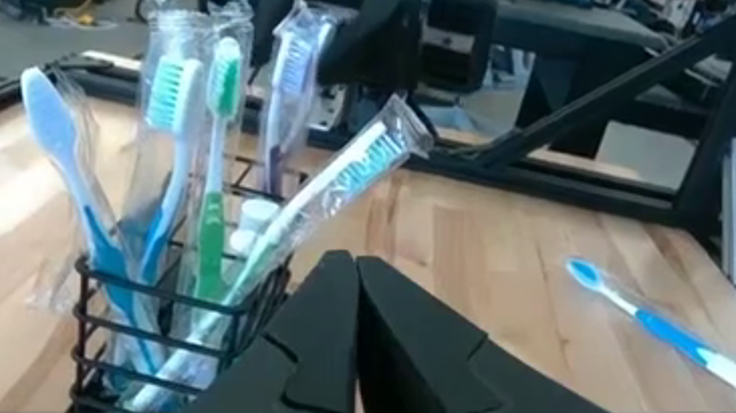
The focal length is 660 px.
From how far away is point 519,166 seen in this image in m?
0.75

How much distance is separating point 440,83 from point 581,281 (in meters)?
0.25

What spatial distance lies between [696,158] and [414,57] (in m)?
0.44

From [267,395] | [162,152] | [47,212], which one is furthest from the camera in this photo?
[47,212]

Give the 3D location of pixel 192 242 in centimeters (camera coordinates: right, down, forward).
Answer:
(-7.5, 1.5, 27.3)

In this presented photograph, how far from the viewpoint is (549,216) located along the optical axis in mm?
676

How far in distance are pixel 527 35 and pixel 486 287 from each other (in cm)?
63.5

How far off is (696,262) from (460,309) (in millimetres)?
292

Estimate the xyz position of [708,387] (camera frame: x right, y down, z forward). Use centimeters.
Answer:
(22.3, 11.9, 46.5)

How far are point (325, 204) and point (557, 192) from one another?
50.5 cm

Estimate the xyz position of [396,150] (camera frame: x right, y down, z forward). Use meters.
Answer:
(0.010, -0.022, 0.259)

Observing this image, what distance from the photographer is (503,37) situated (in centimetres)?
105.1

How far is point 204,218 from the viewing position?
0.894 ft

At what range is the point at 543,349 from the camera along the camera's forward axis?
18.15 inches

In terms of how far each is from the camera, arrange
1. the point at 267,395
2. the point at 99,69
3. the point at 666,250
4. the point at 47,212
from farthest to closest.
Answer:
the point at 99,69
the point at 666,250
the point at 47,212
the point at 267,395

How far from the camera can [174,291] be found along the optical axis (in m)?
0.27

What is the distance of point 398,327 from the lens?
0.08 metres

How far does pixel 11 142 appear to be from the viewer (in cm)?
55.8

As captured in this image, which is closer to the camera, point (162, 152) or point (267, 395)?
point (267, 395)

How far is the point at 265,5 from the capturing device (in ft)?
1.20

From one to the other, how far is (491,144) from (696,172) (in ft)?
0.67

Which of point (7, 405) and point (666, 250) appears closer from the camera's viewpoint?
point (7, 405)

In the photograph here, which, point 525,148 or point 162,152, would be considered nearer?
point 162,152
